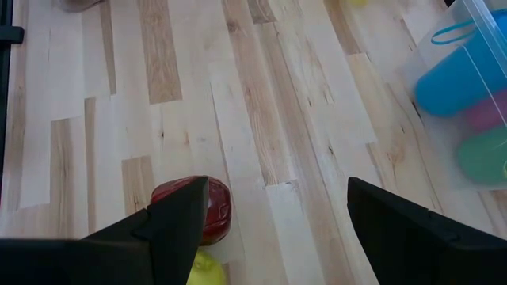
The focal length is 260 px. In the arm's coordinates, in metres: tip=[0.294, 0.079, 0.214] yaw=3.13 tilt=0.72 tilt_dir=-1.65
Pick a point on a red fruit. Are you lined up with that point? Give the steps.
Red fruit: pixel (219, 207)
Going straight down, the gripper lands at: (251, 221)
Gap right in the picture ≈ -0.037 m
Gap up in the picture ≈ 0.010 m
Picture right, in the arm's axes = (cos(yaw), sin(yaw)) = (cos(3.13), sin(3.13)) = (-1.000, 0.012)
Picture up, in the arm's axes = (-sin(yaw), cos(yaw)) = (-0.012, -1.000)
Move = gap right · picture right + gap up · picture up = -0.037 · (-1.000, 0.012) + 0.010 · (-0.012, -1.000) = (0.037, -0.010) m
Goal = tip + move = (0.294, 0.079) + (0.037, -0.010) = (0.331, 0.069) m
Distance to move = √(0.037² + (-0.010)²) = 0.038 m
Lined up (within 0.02 m)? 0.038 ≥ 0.02, so no
